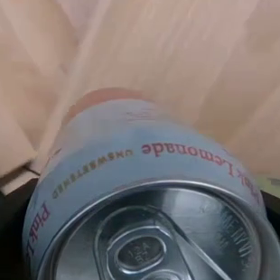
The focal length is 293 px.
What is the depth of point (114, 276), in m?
0.072
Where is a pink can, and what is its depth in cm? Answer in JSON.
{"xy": [153, 218], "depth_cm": 6.9}
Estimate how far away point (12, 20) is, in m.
0.244
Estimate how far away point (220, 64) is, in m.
0.182
